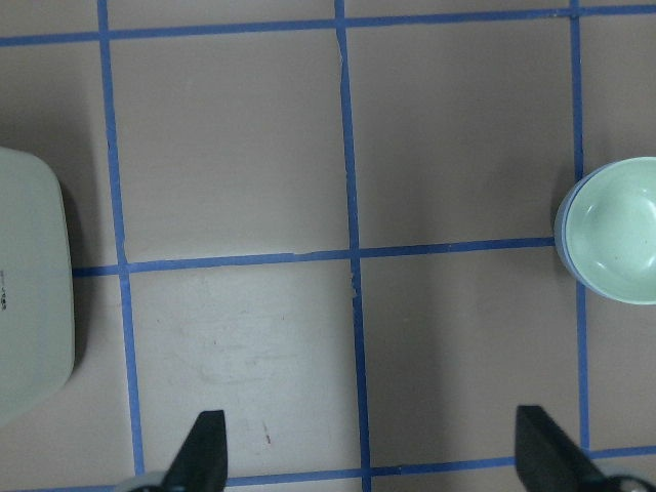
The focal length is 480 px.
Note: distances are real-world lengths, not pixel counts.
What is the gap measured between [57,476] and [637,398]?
0.63m

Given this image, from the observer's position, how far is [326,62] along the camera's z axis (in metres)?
0.47

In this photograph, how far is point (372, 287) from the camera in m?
0.50

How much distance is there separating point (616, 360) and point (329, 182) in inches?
14.35

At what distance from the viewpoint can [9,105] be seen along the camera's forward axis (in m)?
0.47

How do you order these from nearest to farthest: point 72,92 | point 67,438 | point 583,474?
1. point 583,474
2. point 72,92
3. point 67,438

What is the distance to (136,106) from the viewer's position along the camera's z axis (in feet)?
1.54

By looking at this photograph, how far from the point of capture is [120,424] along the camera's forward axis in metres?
0.50

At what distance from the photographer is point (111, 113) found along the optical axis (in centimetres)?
47.0

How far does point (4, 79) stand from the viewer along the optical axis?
0.46 metres

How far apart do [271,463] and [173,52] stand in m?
0.43

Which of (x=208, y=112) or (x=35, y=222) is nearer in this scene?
(x=35, y=222)

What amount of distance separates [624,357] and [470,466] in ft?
0.67

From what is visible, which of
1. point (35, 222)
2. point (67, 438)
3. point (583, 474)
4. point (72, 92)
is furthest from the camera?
point (67, 438)

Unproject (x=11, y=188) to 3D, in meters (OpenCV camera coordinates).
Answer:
(-0.264, -0.046, 0.388)

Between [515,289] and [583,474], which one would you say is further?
[515,289]

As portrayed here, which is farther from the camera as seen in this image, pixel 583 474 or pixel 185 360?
pixel 185 360

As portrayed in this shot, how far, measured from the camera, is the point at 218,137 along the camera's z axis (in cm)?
47.6

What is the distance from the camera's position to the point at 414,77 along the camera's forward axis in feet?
1.56

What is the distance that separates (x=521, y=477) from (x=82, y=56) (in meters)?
0.51

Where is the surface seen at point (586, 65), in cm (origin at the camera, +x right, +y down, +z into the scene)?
(25.1, -18.0, 48.0)

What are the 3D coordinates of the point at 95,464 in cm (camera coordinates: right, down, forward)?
(-25.5, 23.4, 50.6)

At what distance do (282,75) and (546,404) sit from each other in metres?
0.44
